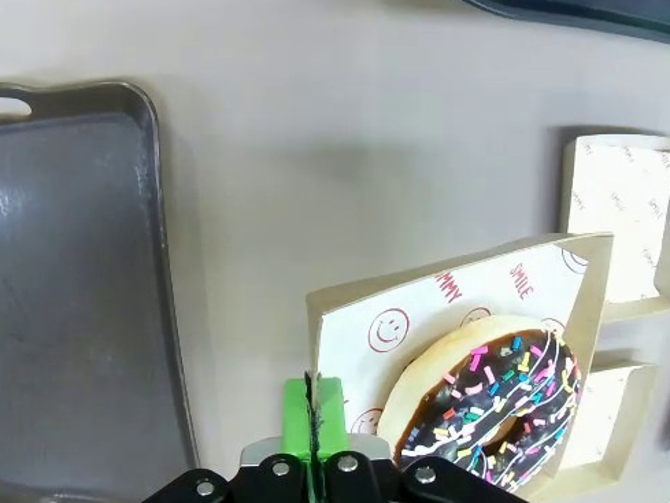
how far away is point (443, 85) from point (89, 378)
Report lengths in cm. 35.4
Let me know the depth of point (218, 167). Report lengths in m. 0.333
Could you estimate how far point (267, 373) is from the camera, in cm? 37.9
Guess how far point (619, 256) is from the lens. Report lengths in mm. 386
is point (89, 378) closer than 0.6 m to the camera yes
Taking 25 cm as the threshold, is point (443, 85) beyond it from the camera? yes
